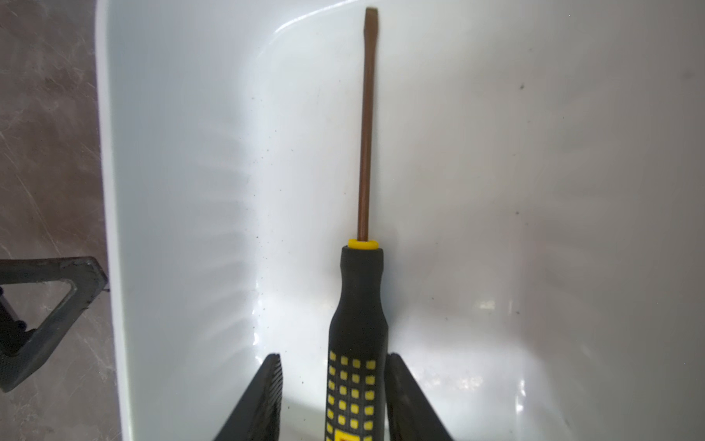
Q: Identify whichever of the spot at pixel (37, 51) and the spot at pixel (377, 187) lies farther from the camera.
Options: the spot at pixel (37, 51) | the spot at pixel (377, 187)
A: the spot at pixel (37, 51)
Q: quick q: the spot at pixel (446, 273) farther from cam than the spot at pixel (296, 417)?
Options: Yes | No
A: No
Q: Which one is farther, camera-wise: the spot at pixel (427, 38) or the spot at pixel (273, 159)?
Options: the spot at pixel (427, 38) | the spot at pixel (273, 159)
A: the spot at pixel (273, 159)
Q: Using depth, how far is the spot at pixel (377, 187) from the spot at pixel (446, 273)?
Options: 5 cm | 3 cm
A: 5 cm
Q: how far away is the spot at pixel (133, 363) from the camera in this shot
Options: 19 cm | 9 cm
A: 9 cm
